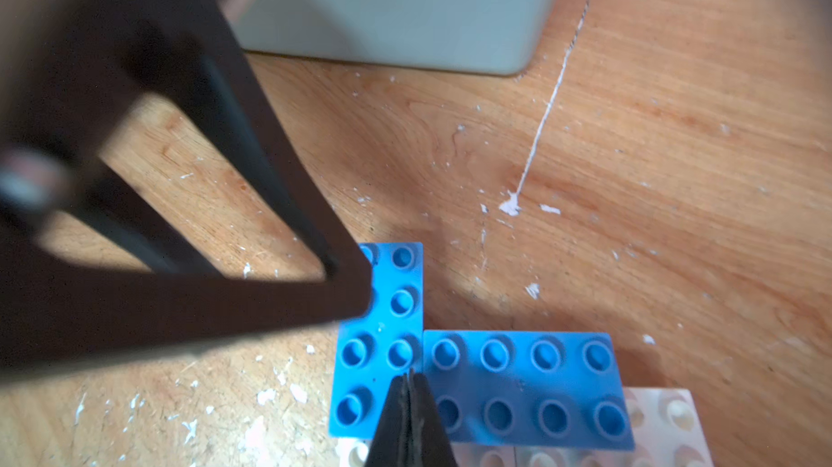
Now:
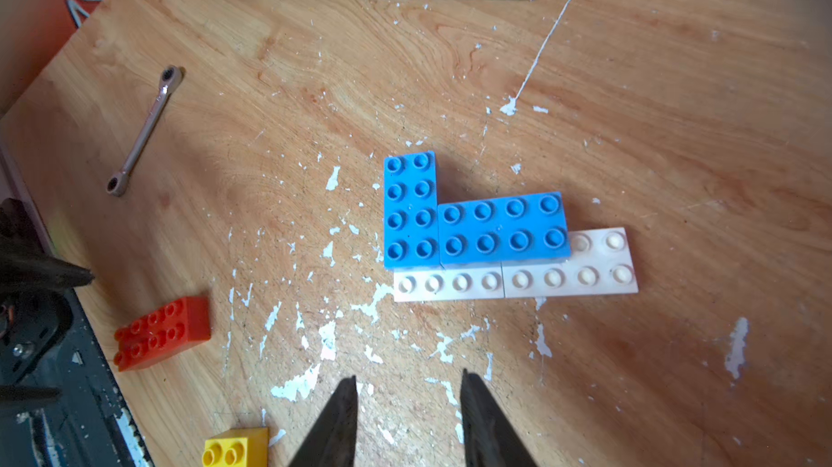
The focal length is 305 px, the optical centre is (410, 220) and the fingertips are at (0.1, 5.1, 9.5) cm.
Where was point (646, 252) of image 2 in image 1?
[737, 421]
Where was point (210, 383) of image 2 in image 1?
out of view
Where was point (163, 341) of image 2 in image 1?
out of view
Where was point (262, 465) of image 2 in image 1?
out of view
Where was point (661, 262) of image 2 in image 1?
[762, 438]
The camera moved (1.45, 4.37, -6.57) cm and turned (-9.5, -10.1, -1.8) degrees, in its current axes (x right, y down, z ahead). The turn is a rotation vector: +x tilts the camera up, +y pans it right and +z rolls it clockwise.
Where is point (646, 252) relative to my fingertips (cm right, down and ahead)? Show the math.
Same point in image 1: (737, 421)
Lens distortion: small
Corrected for the turn = (737, 421) rotated by (9.5, 10.1, 1.8) degrees = (825, 403)
Shift in x = 825 - 646 = 179 px
Pixels from centre = 825 - 410 = 415 px
Depth = (focal length * move right - pixels from centre * move ahead) / shift = (305 * 1.45 - 415 * (-6.57)) / 179 = (442.25 - (-2726.55)) / 179 = 3168.8 / 179 = 17.7 cm
Right of the camera = (x - centre x) * depth / focal length = (646 - 410) * 17.7 / 305 = 13.7 cm
Down from the camera = (y - centre y) * depth / focal length = (252 - 220) * 17.7 / 305 = 1.9 cm
Offset = (right, down, depth) - fingertips = (13.7, 1.9, 17.7) - (0.1, 5.1, 9.5) = (13.6, -3.2, 8.2) cm
Would closing now pinch that exact spot? no
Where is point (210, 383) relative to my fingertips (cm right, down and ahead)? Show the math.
Same point in image 1: out of view, so can't triangulate
Estimated depth ~ 22.5 cm
Right of the camera ~ -14.8 cm
Down from the camera ~ 11.3 cm
Offset = (right, down, depth) - fingertips = (-14.8, 11.3, 22.5) - (0.1, 5.1, 9.5) = (-14.9, 6.2, 13.0) cm
Would closing now pinch that exact spot? no
